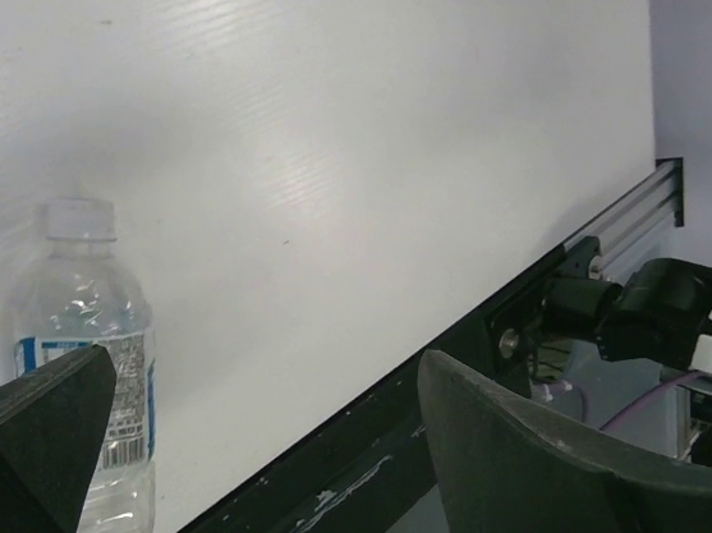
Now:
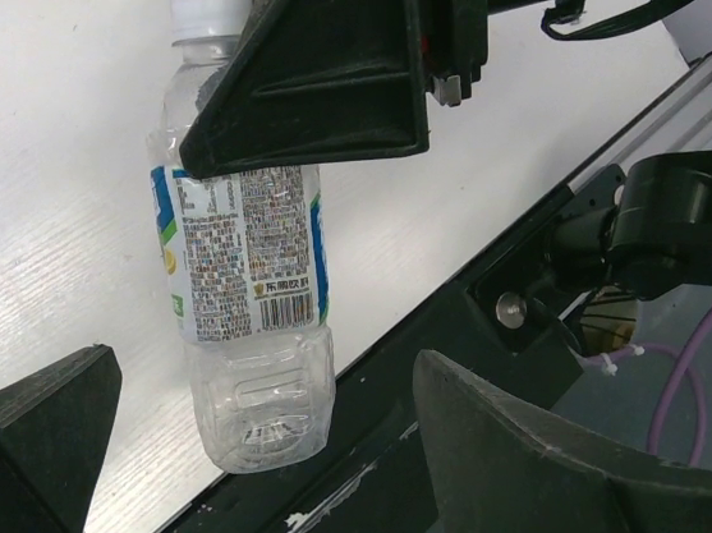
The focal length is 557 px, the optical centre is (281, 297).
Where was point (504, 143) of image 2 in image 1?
[538, 200]
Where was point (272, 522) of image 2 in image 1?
[307, 497]
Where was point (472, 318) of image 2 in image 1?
[482, 344]
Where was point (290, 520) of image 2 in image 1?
[321, 496]
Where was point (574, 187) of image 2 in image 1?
[567, 249]
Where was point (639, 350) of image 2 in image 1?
[568, 387]
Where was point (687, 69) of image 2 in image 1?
[653, 170]
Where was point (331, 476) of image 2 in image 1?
[358, 461]
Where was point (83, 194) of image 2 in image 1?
[233, 164]
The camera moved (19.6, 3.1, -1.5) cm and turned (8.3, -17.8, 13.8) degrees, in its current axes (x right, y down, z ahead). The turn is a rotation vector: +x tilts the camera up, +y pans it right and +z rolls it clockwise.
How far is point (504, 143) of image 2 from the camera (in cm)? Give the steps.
Match in image 1: (538, 200)
Lens distortion: small
With the camera's turn undone = (538, 200) rotated by (-8.3, 17.8, -13.8) degrees = (750, 177)
Disparity in x = 750 − 504 = 246 px
Pixels from centre = 750 − 281 = 469 px
Depth = (focal length × move right − pixels from centre × move ahead) ÷ disparity = (557 × 19.6 − 469 × (-1.5)) ÷ 246 = (10917.2 − (-703.5)) ÷ 246 = 11620.7 ÷ 246 = 47.2 cm
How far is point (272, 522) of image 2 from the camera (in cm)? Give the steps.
Match in image 1: (307, 497)
Lens distortion: small
With the camera's turn undone = (307, 497) rotated by (-8.3, 17.8, -13.8) degrees = (563, 578)
Disparity in x = 563 − 272 = 291 px
Pixels from centre = 563 − 281 = 282 px
Depth = (focal length × move right − pixels from centre × move ahead) ÷ disparity = (557 × 19.6 − 282 × (-1.5)) ÷ 291 = (10917.2 − (-423)) ÷ 291 = 11340.2 ÷ 291 = 39.0 cm
